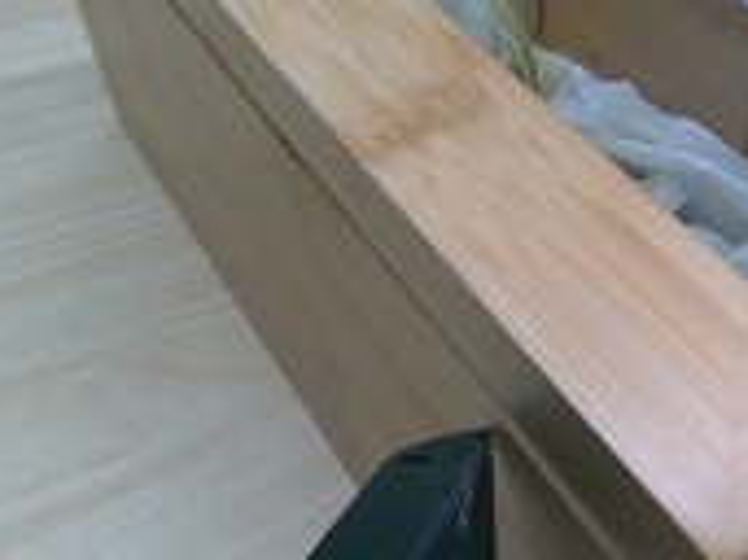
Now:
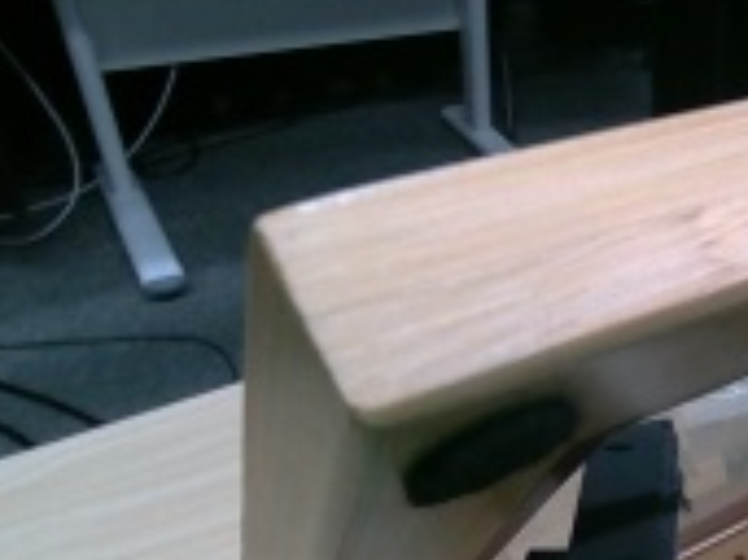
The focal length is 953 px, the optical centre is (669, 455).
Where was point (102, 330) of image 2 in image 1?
hidden
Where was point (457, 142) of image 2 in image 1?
out of view
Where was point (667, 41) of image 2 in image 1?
out of view
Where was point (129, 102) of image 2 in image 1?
out of view
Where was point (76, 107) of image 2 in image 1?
out of view
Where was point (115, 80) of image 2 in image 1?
out of view
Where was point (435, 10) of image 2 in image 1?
out of view
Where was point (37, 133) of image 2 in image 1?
out of view
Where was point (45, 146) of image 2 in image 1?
out of view
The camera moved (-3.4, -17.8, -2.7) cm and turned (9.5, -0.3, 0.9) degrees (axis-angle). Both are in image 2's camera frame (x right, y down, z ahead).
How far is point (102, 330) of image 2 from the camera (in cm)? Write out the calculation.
Same point in image 1: hidden, so can't triangulate
Depth by eye ≈ 156.0 cm
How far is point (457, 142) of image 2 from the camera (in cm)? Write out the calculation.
Same point in image 1: out of view, so can't triangulate
Depth by eye ≈ 225.0 cm
